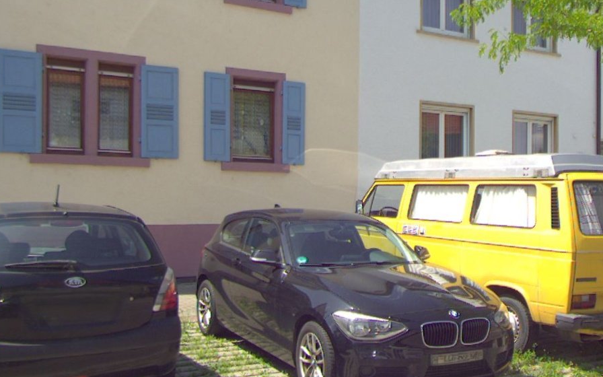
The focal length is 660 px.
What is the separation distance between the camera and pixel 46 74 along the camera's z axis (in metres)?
11.5

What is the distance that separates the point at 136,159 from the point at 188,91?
1489 millimetres

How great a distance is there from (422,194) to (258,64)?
546 centimetres

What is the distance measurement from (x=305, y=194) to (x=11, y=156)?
517cm

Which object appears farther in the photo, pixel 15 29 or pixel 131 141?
pixel 131 141

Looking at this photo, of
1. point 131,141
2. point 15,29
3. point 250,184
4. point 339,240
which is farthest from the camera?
point 250,184

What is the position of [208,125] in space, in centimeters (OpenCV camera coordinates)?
(-165, -108, 1215)

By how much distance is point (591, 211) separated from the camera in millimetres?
7595

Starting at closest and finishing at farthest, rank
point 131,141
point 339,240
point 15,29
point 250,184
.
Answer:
point 339,240
point 15,29
point 131,141
point 250,184

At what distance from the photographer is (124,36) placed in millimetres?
11547

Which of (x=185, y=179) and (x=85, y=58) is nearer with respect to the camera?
(x=85, y=58)

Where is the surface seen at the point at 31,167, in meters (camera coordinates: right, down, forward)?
(-4.24, -0.32, 10.89)

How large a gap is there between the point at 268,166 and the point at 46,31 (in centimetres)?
432

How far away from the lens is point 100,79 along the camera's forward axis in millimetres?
11947

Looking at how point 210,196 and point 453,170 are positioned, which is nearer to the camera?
point 453,170

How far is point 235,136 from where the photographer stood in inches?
511

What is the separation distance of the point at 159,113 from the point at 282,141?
234 centimetres

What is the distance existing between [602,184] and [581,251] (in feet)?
3.48

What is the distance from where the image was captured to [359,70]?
44.7 feet

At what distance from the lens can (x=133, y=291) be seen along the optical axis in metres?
4.90

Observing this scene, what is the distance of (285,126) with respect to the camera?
12.8 m

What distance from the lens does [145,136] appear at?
11.6m

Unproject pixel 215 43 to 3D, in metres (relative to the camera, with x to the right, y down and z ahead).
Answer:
(-1.54, -2.53, 12.26)
